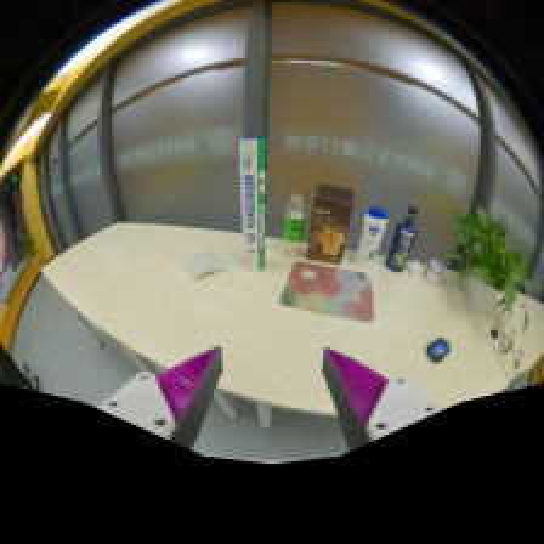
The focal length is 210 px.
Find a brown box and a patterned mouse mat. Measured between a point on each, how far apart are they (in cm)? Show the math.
Brown box: pixel (331, 224), depth ≈ 61.3 cm
Patterned mouse mat: pixel (329, 292), depth ≈ 58.0 cm
Offset in the image plane ≈ 20.1 cm
Depth offset = 61.3 - 58.0 = 3.3 cm
Straight-line distance = √(offset in the image plane² + depth offset²) = √(20.1² + 3.3²) = 20.4 cm
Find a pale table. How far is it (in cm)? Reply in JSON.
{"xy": [171, 292], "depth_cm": 57.0}
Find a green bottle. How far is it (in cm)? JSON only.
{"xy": [297, 227], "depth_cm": 64.6}
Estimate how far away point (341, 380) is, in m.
0.107
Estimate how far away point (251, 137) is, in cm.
63.7
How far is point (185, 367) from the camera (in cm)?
11.6
